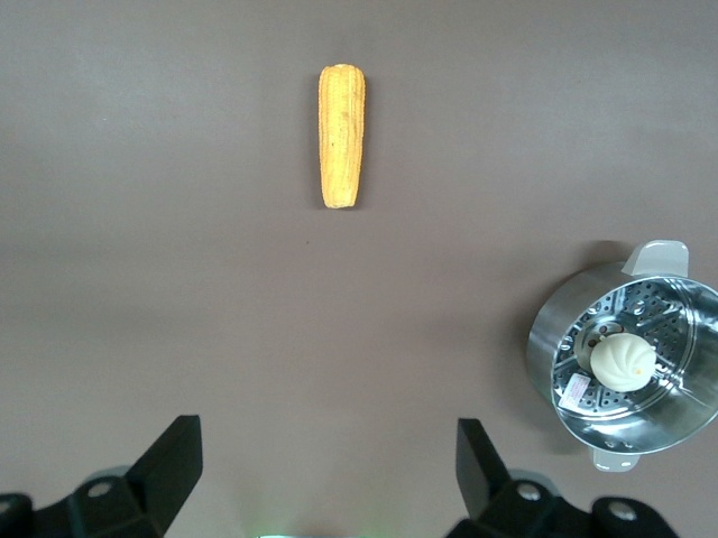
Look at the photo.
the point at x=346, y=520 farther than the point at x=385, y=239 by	11 cm
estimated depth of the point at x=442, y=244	56 cm
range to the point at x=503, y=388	62 cm
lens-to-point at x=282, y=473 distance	64 cm
